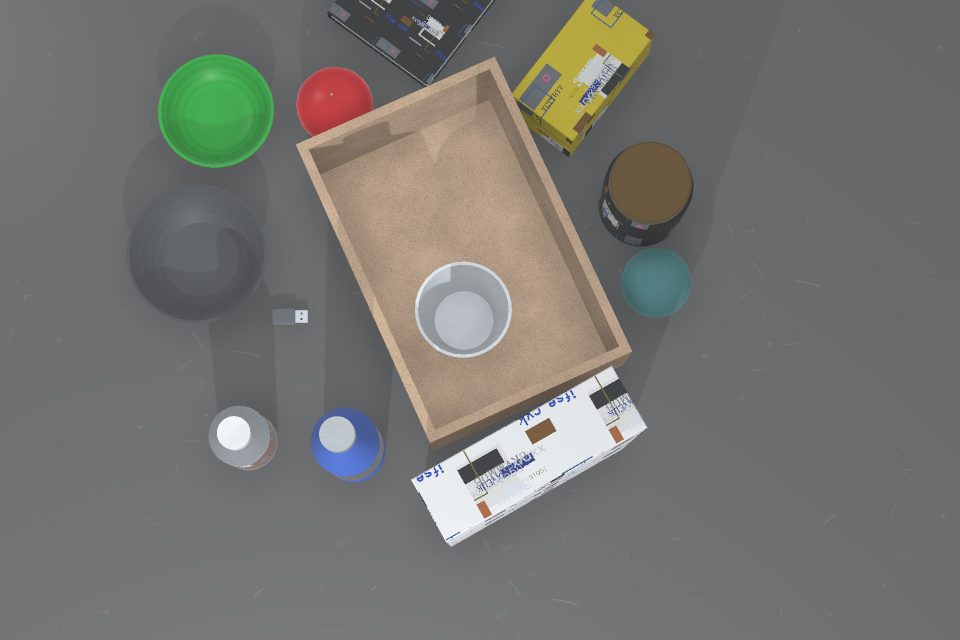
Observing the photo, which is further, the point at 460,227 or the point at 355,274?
the point at 460,227

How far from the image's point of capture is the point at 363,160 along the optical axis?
1.91 m

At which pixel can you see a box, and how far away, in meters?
(529, 456), 1.584 meters

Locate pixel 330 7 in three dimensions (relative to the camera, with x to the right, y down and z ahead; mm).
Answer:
(-148, -308, 1935)

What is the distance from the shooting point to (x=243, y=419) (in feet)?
5.78

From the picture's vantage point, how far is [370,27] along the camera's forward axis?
75.33 inches

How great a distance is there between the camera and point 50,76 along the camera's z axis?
6.318 ft

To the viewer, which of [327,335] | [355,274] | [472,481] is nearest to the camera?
[472,481]

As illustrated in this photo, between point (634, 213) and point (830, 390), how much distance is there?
27.5 cm

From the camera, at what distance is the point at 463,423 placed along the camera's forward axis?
1.76 meters

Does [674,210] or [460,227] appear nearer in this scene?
[674,210]

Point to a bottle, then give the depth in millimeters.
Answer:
(243, 438), 1761 millimeters

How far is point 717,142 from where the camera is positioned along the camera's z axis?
191.7cm

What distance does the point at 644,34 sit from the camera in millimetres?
1855

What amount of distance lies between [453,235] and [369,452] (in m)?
0.27

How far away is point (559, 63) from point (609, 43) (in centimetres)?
5.1

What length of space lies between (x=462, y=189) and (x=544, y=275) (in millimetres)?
116

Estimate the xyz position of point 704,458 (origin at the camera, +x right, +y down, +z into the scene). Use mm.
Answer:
(215, 133, 1878)

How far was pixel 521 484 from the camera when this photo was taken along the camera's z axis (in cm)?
158.1
